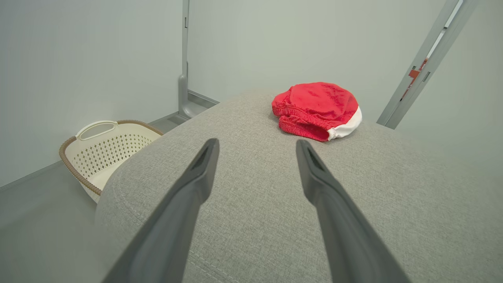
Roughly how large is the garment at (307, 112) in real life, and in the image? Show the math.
Physical span ~ 17.8 cm
Endpoints: (275, 116), (360, 108)
Span in pixels = sqrt((360 - 275)**2 + (116 - 108)**2) = 85 px
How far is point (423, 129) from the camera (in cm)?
70.3
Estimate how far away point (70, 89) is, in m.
0.491
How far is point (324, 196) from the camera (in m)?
0.071
